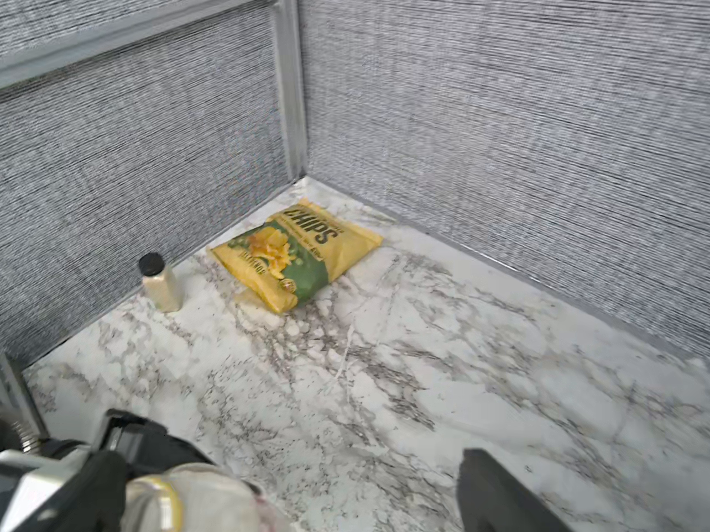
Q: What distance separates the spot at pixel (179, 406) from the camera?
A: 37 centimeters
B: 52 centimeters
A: B
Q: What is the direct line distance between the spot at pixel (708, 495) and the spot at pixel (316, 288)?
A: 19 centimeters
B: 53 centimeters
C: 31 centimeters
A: B
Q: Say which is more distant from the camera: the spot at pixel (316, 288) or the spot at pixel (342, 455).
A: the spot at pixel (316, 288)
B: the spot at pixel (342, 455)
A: A
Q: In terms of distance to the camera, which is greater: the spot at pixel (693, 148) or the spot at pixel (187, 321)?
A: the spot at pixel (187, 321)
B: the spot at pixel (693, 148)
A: A
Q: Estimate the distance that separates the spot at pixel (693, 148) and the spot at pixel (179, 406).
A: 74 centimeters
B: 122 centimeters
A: A
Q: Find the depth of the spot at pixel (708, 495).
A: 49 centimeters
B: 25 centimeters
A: A
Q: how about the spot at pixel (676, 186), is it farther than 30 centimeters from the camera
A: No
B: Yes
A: B
